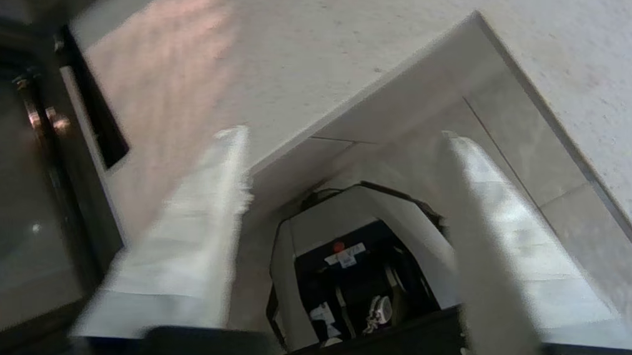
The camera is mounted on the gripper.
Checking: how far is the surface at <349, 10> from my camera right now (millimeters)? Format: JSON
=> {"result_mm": 374}
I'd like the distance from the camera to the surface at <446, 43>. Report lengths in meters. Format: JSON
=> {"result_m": 0.360}
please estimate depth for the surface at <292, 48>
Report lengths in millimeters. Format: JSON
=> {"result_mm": 394}
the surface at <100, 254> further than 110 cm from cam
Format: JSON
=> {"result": false}
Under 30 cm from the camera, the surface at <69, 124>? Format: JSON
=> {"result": false}
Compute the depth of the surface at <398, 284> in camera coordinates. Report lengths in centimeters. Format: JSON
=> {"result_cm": 99.2}
